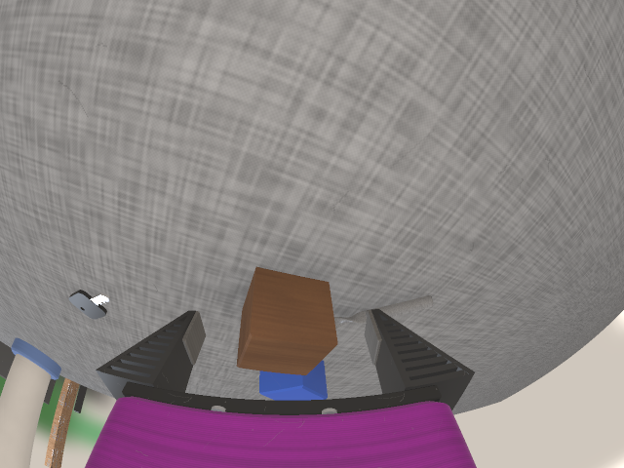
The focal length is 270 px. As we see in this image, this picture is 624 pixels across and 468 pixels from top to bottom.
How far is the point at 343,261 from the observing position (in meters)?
0.120

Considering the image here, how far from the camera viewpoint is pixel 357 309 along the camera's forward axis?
0.479 ft

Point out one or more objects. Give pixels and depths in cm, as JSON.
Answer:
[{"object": "block", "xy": [294, 385], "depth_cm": 14.4}, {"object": "cube", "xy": [286, 324], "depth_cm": 10.0}, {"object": "key", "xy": [90, 303], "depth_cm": 12.9}]

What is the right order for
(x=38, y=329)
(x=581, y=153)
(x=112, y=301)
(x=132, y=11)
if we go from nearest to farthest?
1. (x=132, y=11)
2. (x=581, y=153)
3. (x=112, y=301)
4. (x=38, y=329)

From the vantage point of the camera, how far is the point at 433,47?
0.064 meters

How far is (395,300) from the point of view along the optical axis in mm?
144

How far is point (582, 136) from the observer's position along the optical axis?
8.0 centimetres

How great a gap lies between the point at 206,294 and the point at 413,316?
0.125 m

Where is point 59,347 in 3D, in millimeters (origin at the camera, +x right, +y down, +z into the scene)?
(-285, 128, 189)

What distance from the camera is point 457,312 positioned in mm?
163

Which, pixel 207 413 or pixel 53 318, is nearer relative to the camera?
pixel 207 413

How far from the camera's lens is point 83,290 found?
125mm

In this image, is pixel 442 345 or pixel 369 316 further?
pixel 442 345

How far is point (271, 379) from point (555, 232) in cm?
20.6

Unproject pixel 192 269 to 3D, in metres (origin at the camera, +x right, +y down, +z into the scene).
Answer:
(-0.056, 0.017, 0.117)

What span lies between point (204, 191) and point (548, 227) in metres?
0.184

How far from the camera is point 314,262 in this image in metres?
0.119

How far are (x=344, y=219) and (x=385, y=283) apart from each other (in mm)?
48
